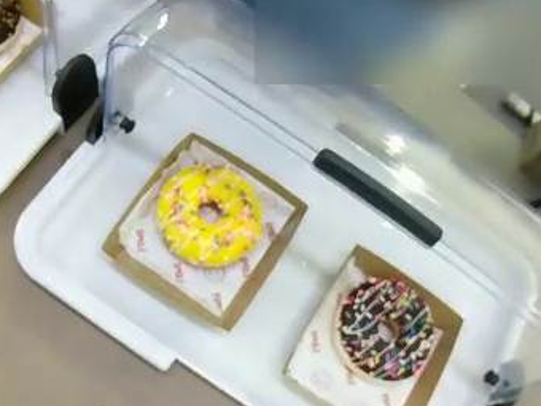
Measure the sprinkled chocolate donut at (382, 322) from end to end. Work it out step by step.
Real span ≈ 8.9 cm
Endpoints: (380, 379), (388, 279)
Span in pixels = √((388 - 380)² + (379 - 279)²) = 100 px
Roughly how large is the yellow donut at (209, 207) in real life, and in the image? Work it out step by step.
Real span ≈ 9.1 cm
Endpoints: (158, 216), (261, 216)
Span in pixels = 261 - 158 = 103 px
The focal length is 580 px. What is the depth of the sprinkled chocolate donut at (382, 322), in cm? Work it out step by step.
Distance from the camera = focal length · real span / span in pixels = 580 · 8.9 / 100 = 51.6 cm
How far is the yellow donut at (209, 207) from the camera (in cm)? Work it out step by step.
Distance from the camera = focal length · real span / span in pixels = 580 · 9.1 / 103 = 51.2 cm
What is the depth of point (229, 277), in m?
0.51
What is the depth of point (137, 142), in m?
0.53
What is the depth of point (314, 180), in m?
0.56
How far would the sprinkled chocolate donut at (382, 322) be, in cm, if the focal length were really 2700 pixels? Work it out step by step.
Distance from the camera = focal length · real span / span in pixels = 2700 · 8.9 / 100 = 240.3 cm
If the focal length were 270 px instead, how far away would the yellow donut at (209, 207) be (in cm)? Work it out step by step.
Distance from the camera = focal length · real span / span in pixels = 270 · 9.1 / 103 = 23.9 cm
